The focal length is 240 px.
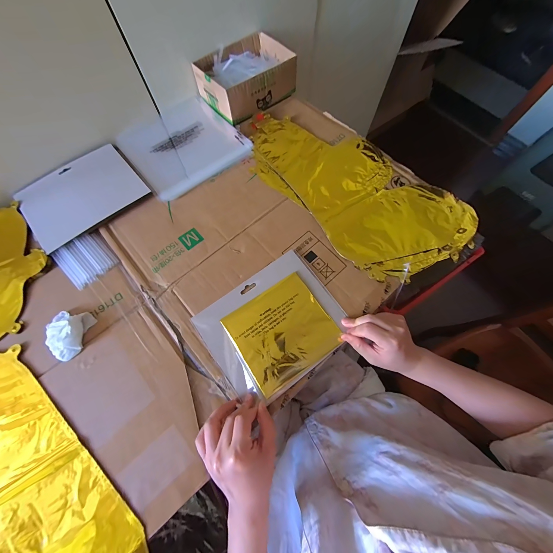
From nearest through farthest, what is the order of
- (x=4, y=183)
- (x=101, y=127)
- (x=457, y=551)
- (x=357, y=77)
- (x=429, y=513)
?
1. (x=457, y=551)
2. (x=429, y=513)
3. (x=4, y=183)
4. (x=101, y=127)
5. (x=357, y=77)

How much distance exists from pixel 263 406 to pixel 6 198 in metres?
0.606

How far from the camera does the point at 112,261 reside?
40.1cm

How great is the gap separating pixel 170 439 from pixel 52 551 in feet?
0.523

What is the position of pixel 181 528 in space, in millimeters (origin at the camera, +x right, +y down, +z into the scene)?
(-260, 688, 652)

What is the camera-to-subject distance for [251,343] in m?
0.345

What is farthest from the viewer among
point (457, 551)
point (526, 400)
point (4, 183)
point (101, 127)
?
point (101, 127)

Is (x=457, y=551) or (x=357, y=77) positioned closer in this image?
(x=457, y=551)

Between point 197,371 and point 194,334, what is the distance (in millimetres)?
54

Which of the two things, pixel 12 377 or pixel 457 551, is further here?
pixel 12 377

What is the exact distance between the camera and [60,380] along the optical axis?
0.332 metres

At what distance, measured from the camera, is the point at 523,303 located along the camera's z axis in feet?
4.865

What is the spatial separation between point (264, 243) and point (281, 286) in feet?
0.287

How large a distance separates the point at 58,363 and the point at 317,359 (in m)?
0.373

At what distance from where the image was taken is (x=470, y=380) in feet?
1.079

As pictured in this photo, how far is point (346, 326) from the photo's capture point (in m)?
0.359

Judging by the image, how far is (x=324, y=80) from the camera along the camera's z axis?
1285 millimetres

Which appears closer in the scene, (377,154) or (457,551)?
(457,551)

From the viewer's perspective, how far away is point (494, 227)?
1467 millimetres

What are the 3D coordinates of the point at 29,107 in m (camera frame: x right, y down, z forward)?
(-0.490, -0.335, 0.472)

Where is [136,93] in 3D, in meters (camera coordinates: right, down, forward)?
(-0.345, -0.449, 0.585)

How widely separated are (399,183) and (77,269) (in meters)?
0.593

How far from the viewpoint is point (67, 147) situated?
1.694ft
